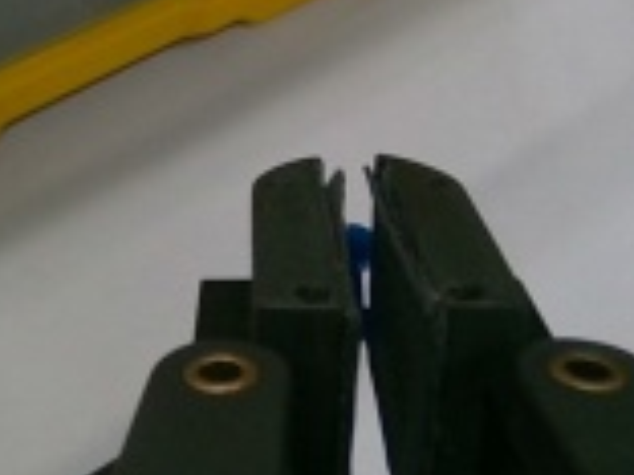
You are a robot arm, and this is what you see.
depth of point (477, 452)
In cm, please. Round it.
8 cm.

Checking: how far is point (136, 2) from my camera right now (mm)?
318 mm.

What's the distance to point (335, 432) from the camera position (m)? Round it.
0.08 m.

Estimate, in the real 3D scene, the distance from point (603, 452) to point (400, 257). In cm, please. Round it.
3 cm.

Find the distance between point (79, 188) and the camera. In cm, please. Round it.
30 cm.

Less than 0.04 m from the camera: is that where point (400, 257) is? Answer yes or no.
No.

